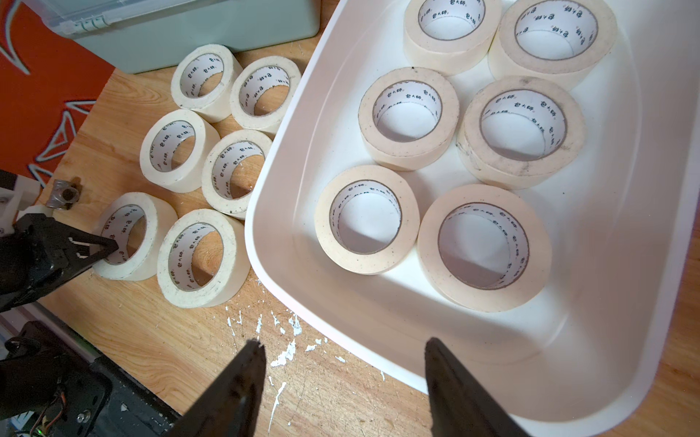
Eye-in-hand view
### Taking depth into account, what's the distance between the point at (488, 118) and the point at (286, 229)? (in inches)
Around 10 in.

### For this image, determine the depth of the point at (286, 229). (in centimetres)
Around 27 cm.

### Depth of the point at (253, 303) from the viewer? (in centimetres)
Around 30 cm.

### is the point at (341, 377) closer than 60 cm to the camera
Yes.

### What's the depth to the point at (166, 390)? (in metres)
Around 0.31 m.

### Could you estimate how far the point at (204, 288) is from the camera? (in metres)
Around 0.28 m.

